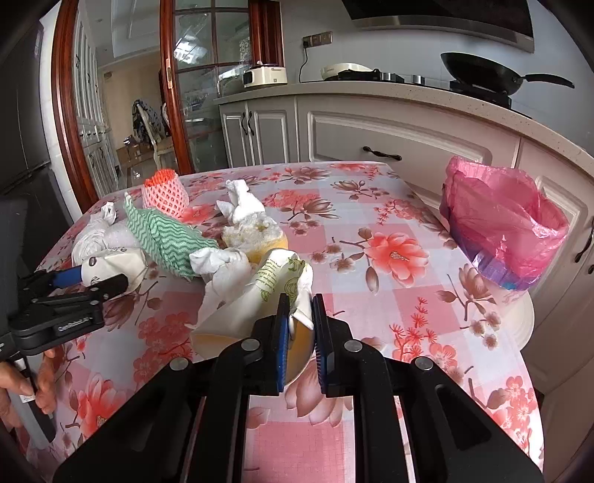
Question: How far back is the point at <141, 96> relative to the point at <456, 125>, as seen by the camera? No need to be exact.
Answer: by 3221mm

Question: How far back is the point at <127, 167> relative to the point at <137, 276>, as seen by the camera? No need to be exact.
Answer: by 3251mm

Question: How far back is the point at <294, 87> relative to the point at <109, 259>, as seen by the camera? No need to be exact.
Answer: by 495mm

